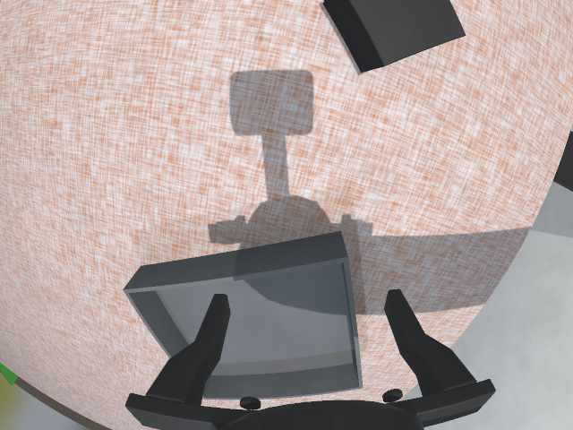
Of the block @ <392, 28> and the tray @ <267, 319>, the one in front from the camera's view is the block.
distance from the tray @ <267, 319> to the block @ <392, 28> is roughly 10 inches
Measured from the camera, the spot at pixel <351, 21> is 5 inches away.
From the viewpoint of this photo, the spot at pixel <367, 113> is 7 inches away.
